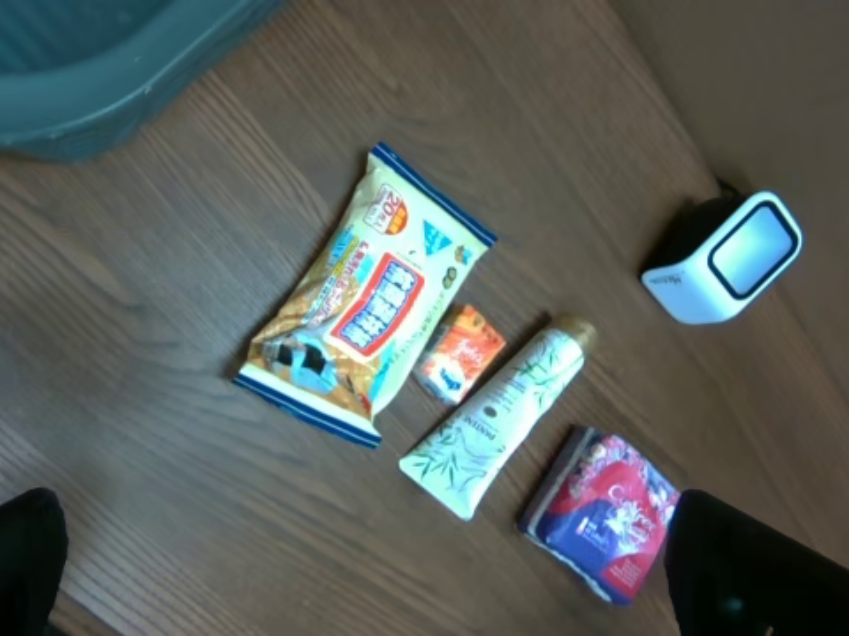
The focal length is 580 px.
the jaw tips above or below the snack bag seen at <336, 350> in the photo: below
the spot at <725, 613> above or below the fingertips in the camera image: below
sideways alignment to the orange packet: 94 millimetres right
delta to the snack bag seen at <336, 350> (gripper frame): 16 millimetres left; 154 millimetres down; 334 millimetres forward
